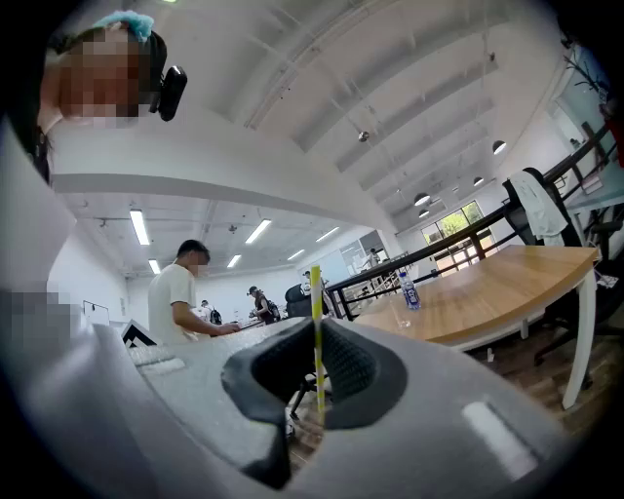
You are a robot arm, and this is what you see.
I'd like the distance from the camera to pixel x=419, y=241. Answer: approx. 6.31 m
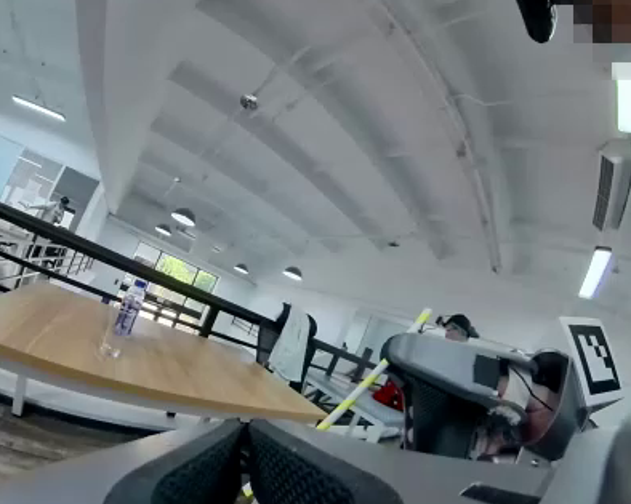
I'd like the distance from the camera to pixel x=378, y=143. Answer: approx. 3.78 m
